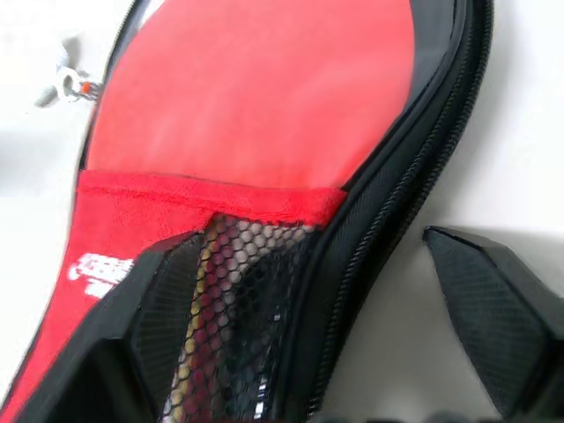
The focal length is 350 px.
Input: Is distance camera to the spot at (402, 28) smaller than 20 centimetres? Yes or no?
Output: yes
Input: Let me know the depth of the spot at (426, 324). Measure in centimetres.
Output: 9.3 centimetres
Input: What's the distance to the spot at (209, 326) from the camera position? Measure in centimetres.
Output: 9.6 centimetres
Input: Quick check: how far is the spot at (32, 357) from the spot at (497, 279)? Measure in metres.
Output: 0.155 metres
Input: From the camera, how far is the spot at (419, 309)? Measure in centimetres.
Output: 9.5 centimetres
